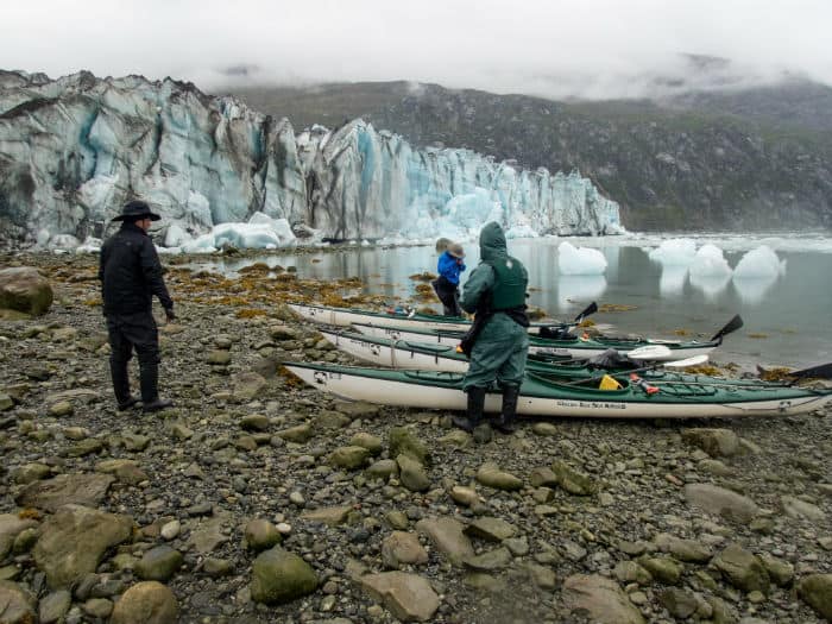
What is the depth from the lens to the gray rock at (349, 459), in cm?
412.5
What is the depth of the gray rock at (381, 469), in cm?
400.4
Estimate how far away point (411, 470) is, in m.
3.914
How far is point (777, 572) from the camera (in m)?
3.160
